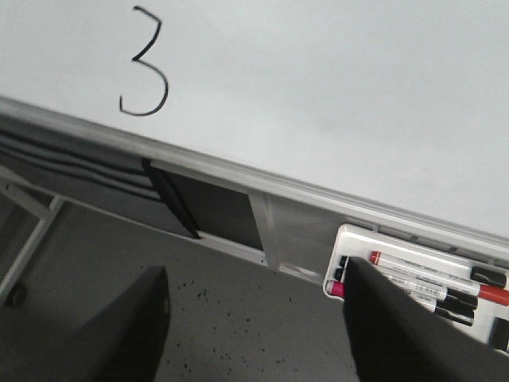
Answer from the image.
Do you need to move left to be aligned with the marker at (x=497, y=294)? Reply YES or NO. NO
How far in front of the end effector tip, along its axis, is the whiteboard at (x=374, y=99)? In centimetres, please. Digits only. 17.0
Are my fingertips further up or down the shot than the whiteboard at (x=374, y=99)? down
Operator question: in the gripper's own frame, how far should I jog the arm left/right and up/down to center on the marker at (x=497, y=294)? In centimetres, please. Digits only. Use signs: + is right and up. [24.9, -17.9]
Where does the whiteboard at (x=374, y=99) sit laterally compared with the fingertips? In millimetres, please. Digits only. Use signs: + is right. 81
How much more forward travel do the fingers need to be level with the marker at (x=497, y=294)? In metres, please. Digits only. 0.235
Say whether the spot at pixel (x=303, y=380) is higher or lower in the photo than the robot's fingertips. lower
